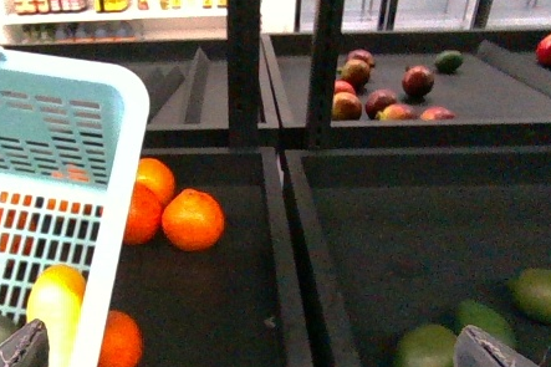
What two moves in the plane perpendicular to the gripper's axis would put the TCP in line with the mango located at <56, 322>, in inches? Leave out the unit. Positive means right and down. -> [-6.1, 9.4]
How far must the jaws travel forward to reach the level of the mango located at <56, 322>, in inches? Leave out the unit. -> 11.1
